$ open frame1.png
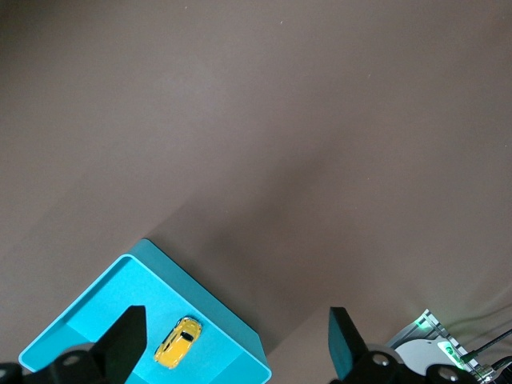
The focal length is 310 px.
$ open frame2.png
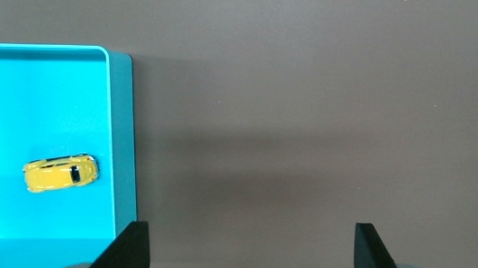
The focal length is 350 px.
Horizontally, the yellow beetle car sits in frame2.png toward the left.
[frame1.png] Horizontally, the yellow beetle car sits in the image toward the left.
